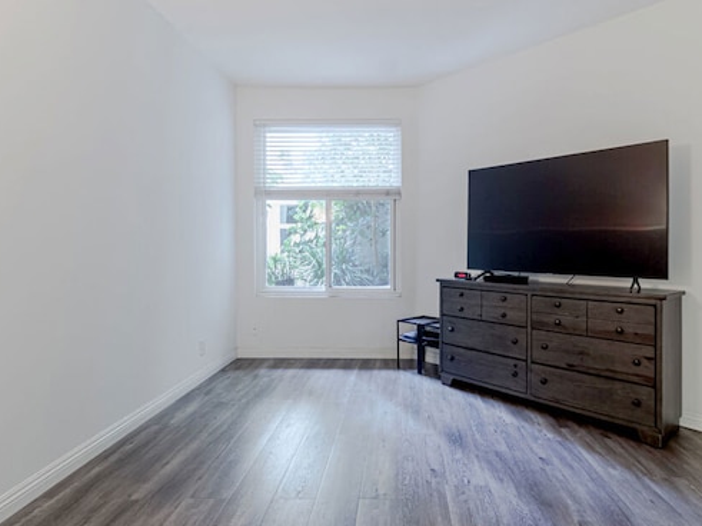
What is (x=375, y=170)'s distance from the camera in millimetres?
4741

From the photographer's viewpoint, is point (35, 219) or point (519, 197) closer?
point (35, 219)

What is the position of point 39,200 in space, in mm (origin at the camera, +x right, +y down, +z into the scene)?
(-1449, -289, 2232)

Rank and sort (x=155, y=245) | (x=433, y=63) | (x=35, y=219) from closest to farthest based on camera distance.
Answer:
1. (x=35, y=219)
2. (x=155, y=245)
3. (x=433, y=63)

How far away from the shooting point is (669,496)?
1.99m

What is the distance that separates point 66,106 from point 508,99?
10.5 ft

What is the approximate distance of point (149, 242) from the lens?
317cm

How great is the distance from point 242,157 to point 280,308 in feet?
5.27

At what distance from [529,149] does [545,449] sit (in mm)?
2369

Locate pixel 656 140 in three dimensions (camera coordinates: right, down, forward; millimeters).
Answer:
(1975, -787, 2835)

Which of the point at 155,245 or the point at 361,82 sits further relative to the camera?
the point at 361,82

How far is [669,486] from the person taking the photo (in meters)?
2.08

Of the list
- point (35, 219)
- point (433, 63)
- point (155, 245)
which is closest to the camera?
point (35, 219)

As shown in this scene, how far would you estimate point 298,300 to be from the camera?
4795 millimetres

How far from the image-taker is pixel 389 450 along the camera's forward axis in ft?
8.37

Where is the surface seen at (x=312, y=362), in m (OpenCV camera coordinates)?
(-0.38, 1.00, 4.59)

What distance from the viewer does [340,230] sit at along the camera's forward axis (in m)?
4.80

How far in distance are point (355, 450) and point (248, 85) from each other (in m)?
3.77

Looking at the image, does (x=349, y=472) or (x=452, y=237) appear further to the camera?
(x=452, y=237)

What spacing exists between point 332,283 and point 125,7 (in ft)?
9.43

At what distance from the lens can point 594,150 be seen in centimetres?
318

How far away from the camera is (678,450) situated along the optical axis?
2.46 meters

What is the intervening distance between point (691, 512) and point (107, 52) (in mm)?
3780
